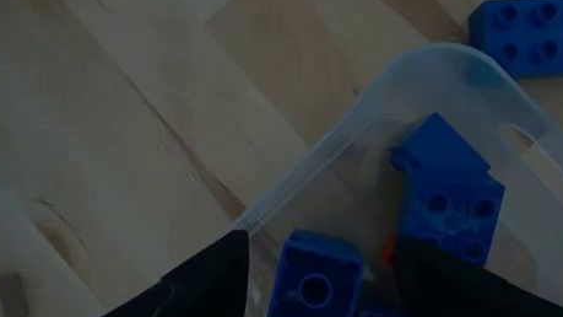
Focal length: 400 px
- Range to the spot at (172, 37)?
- 20.6cm
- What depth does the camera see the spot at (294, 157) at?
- 20.0cm
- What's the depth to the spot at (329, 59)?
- 19.9cm
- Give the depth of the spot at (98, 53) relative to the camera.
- 21.0cm
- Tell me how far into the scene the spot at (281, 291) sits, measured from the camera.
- 15.4cm
